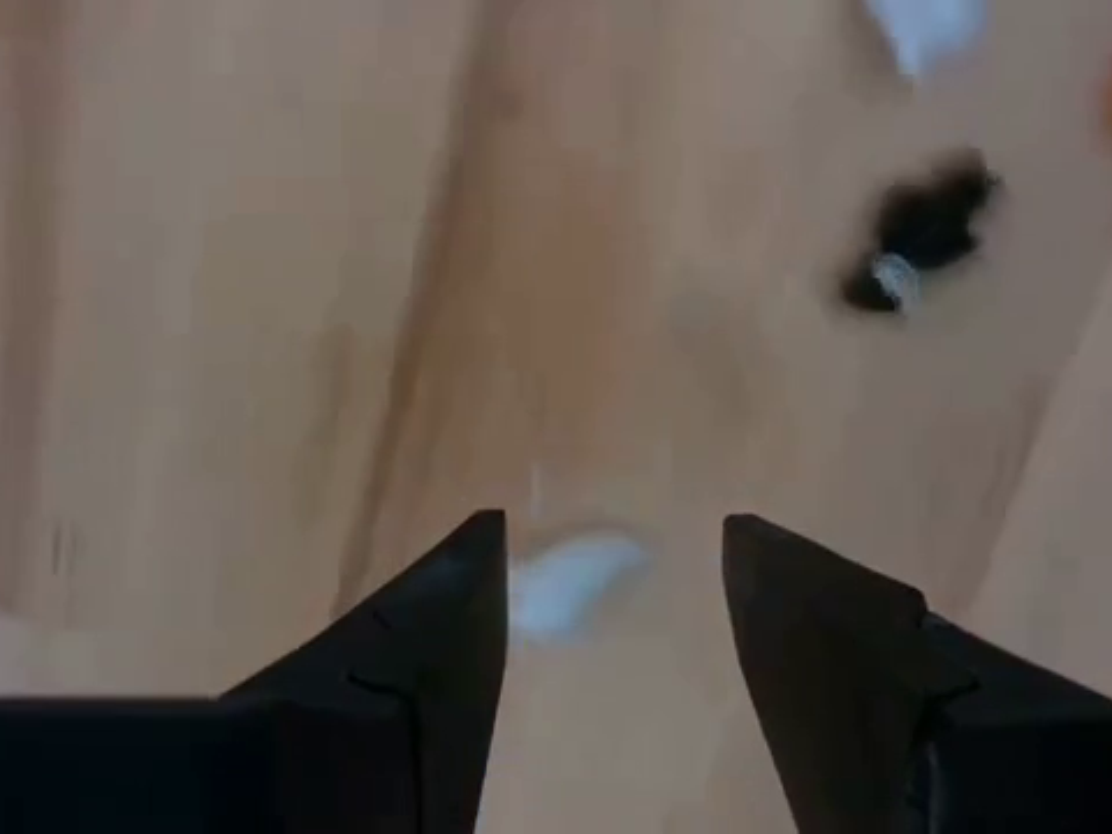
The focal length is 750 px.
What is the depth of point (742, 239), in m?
0.152
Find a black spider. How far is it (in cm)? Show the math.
Location: (927, 211)
Endpoints: (843, 292), (990, 174)
Size in pixels = √((990 − 843)² + (292 − 174)²) = 189 px
Actual size ≈ 3.8 cm
Depth = focal length × actual size / size in pixels = 750 × 3.8 / 189 = 15.1 cm
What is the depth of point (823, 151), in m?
0.150
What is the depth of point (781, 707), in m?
0.088
